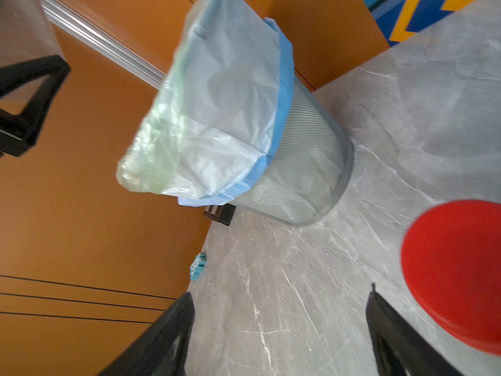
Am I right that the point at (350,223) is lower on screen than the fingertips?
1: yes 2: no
2
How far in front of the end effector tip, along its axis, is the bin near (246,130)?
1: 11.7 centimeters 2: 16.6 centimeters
2
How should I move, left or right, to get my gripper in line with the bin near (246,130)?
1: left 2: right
1
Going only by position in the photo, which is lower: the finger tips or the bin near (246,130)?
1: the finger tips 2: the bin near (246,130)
1
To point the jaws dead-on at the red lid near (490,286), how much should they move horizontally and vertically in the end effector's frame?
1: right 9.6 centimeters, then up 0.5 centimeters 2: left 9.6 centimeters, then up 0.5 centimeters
1
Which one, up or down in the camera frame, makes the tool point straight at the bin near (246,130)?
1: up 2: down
1
